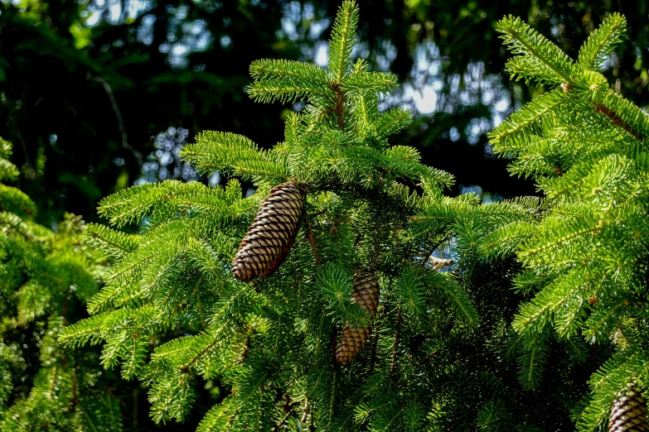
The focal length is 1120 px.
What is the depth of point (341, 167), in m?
1.249
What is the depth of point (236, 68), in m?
2.681
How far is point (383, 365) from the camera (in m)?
1.271
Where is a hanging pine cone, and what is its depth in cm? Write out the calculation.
Pixel: (269, 233)
Opposite edges: (244, 280), (296, 185)
Size in the image = sqrt((296 - 244)^2 + (280 - 185)^2) = 108 px
Actual size: about 11.7 cm
Depth = focal length * actual size / size in the image = 1120 * 11.7 / 108 = 121.3 cm
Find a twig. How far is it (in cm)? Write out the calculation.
Pixel: (117, 116)
Opposite edges: (89, 73), (140, 165)
Size in the image = sqrt((140 - 89)^2 + (165 - 73)^2) = 105 px
Actual size: about 23.3 cm
Depth = focal length * actual size / size in the image = 1120 * 23.3 / 105 = 248.5 cm
